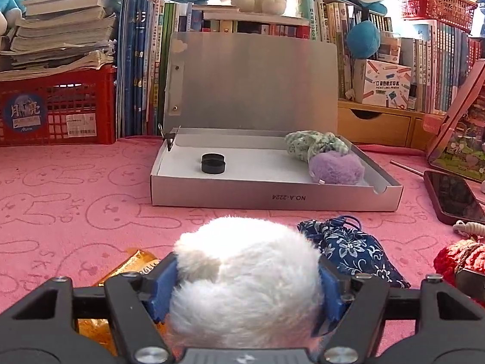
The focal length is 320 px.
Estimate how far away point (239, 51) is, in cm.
56.2
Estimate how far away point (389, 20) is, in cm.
62.4
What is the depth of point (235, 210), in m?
0.351
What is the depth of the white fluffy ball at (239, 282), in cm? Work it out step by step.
True size ~ 5.6 cm
Edge pixels: (179, 281), (320, 285)
Size in pixels = sqrt((320 - 179)**2 + (285 - 281)**2) = 141 px
Distance = focal length * true size / size in pixels = 320 * 5.6 / 141 = 12.7 cm
